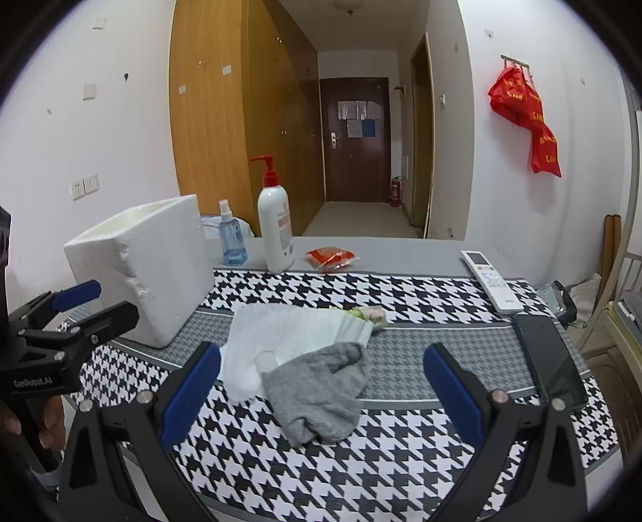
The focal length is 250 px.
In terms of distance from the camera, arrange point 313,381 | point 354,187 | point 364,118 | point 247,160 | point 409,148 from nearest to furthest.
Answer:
point 313,381 → point 247,160 → point 409,148 → point 364,118 → point 354,187

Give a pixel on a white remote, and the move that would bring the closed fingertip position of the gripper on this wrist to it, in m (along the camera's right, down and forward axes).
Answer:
(492, 285), offset (0.265, -0.017, 0.187)

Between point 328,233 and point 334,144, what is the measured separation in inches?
68.58

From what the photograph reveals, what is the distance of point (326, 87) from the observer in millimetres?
2961

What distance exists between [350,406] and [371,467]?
0.058 m

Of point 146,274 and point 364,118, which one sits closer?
point 146,274

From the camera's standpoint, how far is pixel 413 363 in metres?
0.239

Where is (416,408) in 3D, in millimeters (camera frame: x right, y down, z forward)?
(88, 125, 192)

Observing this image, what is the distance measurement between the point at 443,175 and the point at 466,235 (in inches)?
23.75

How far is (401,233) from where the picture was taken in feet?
8.408

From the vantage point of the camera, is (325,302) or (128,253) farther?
(325,302)

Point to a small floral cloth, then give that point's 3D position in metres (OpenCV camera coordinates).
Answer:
[367, 314], at (0.051, 0.046, 0.267)

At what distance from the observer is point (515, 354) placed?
0.219 m

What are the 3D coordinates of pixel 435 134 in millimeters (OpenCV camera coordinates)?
(910, -1112, 1588)

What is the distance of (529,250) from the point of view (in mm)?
1123

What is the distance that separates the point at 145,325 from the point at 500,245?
159.3 centimetres

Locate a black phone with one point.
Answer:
(550, 357)

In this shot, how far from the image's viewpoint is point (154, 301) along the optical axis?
9.81 inches

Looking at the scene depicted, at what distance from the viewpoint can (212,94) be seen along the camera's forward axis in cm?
111.1

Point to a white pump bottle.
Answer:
(276, 233)

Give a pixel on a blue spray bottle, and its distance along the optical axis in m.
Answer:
(232, 237), 0.445 m

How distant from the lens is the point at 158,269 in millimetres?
257

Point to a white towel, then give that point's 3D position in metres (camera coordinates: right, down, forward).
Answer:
(289,337), at (-0.035, 0.072, 0.265)
